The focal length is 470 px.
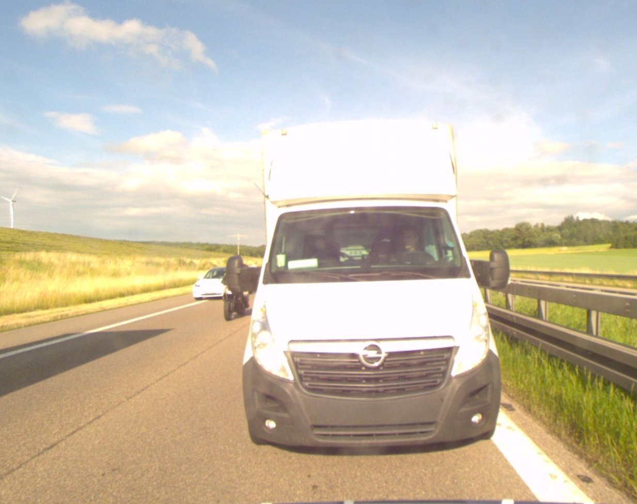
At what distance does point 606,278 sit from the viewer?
94.1ft

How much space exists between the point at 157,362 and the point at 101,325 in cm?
677

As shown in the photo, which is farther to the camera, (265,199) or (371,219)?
(265,199)

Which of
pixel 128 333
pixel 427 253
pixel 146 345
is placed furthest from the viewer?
pixel 128 333

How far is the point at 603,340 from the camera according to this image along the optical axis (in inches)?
226

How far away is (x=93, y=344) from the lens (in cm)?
1061

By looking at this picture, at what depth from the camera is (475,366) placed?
3363 millimetres

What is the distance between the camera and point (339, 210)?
457cm

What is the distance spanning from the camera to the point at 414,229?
15.1ft

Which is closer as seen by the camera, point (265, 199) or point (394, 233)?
point (394, 233)

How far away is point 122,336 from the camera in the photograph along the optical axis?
11.6 metres

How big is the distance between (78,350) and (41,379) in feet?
8.77

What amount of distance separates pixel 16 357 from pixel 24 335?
12.5 ft

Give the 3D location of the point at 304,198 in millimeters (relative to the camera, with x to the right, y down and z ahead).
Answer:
(-113, -516, 4548)

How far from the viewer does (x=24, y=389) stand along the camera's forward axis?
6843 millimetres

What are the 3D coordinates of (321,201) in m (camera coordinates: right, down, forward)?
(0.05, -0.48, 4.44)

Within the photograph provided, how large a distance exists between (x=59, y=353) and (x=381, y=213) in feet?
26.9

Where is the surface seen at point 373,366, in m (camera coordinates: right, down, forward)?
(0.40, 0.78, 3.18)

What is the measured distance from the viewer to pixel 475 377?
11.0ft

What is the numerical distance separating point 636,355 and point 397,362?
11.5 feet

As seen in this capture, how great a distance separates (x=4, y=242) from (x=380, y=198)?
7135cm

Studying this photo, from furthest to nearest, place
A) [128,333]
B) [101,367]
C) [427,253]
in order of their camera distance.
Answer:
[128,333]
[101,367]
[427,253]

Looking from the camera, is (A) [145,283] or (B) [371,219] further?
(A) [145,283]
